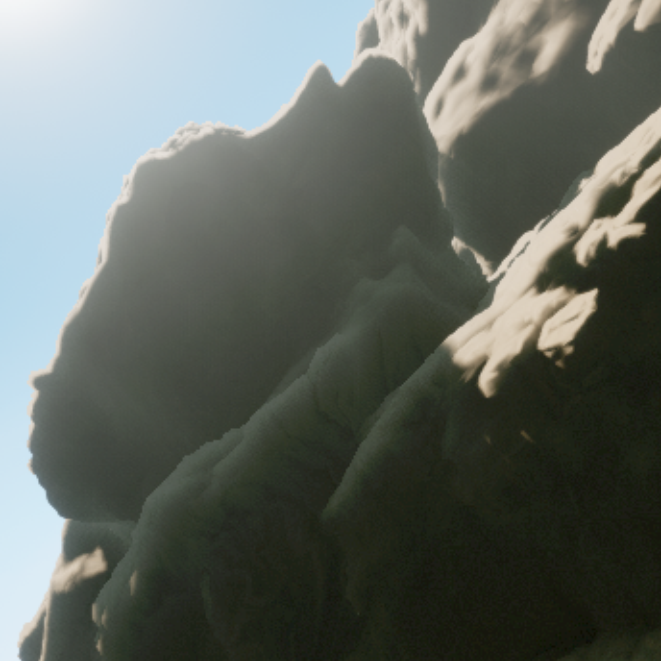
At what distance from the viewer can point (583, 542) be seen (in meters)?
20.0

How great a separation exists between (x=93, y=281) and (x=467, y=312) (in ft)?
91.4

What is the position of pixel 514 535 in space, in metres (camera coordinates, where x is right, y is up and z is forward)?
(6.13, -7.09, 22.16)

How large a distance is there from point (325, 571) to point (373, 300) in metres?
16.5

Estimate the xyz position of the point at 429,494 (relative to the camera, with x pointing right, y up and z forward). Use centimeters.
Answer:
(353, -621, 2374)

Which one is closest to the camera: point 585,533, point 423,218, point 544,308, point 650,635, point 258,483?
point 650,635

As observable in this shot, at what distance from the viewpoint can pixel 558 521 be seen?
20899 mm

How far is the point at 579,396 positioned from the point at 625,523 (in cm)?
393

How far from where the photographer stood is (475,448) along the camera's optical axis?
21.0 metres

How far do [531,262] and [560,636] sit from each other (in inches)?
508

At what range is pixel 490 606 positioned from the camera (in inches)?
880

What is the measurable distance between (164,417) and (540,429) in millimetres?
32613

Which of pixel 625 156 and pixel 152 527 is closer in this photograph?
pixel 625 156

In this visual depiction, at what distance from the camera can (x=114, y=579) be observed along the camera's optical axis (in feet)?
101

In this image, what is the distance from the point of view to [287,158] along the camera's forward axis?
4902 cm

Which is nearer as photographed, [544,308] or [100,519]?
[544,308]

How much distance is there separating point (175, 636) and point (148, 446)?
23134 mm

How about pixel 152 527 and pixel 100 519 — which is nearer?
pixel 152 527

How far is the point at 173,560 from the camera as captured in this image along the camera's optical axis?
91.4 ft

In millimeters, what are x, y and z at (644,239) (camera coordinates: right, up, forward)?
(9353, 2748, 20316)

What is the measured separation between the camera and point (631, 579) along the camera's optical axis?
18.5 m

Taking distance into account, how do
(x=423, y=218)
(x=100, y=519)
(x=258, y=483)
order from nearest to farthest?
1. (x=258, y=483)
2. (x=423, y=218)
3. (x=100, y=519)

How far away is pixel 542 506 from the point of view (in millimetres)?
21447
